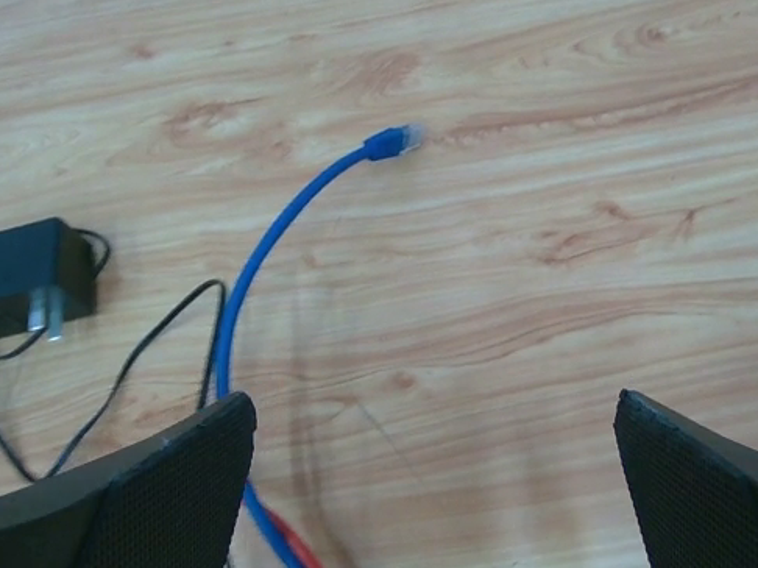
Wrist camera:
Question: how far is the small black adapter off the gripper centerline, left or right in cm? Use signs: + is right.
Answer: -19.7

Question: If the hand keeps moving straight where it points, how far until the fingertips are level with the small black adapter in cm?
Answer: 12.3

